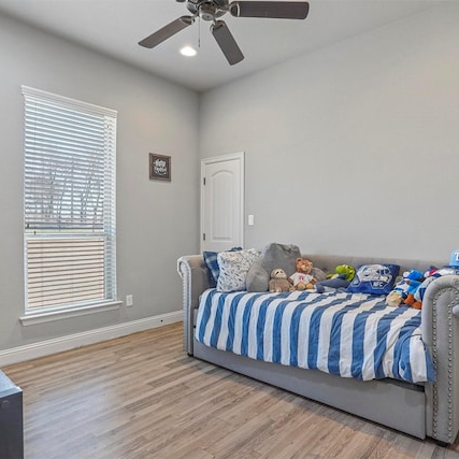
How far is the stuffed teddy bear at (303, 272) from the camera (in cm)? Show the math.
Edge pixels: (302, 258), (302, 290)
True size: about 28.1 cm
Size in the image = 290 - 258 = 32 px
Focal length: about 350 px
Distance = focal length * true size / size in the image = 350 * 28.1 / 32 = 307.3 cm
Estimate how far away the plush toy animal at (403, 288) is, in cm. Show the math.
Edge pixels: (411, 269), (398, 306)
True size: about 27.7 cm
Size in the image = sqrt((411 - 398)^2 + (306 - 269)^2) = 39 px
Distance = focal length * true size / size in the image = 350 * 27.7 / 39 = 248.6 cm
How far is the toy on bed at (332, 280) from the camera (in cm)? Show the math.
Edge pixels: (320, 292), (352, 266)
True size: about 35.9 cm
Size in the image = sqrt((352 - 320)^2 + (292 - 266)^2) = 41 px
Distance = focal length * true size / size in the image = 350 * 35.9 / 41 = 306.5 cm
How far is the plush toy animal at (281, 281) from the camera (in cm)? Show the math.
Edge pixels: (279, 267), (279, 292)
True size: about 20.8 cm
Size in the image = 292 - 267 = 25 px
Distance = focal length * true size / size in the image = 350 * 20.8 / 25 = 291.2 cm
